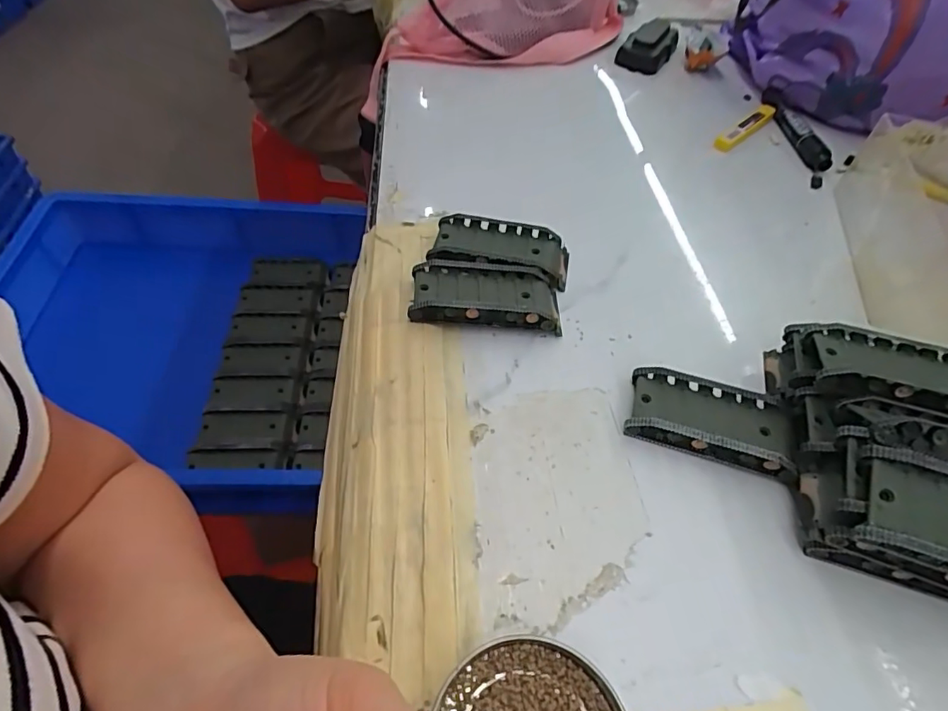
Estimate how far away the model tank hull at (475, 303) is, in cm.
34.4
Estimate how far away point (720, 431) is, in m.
0.288
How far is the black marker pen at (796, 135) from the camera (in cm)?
52.5
